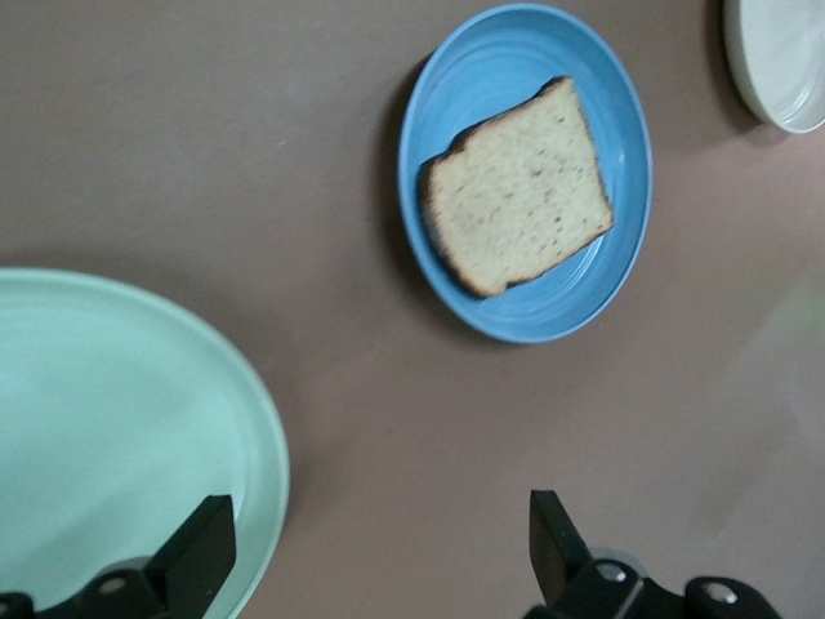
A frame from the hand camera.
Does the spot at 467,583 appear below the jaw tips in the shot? Yes.
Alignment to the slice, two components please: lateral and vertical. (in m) 0.068 m to the right / 0.119 m up.
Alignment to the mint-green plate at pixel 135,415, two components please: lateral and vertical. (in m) 0.115 m to the left / 0.012 m up.
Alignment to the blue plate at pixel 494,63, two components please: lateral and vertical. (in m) 0.056 m to the right / 0.199 m up.
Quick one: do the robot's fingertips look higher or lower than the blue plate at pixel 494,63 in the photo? Lower.
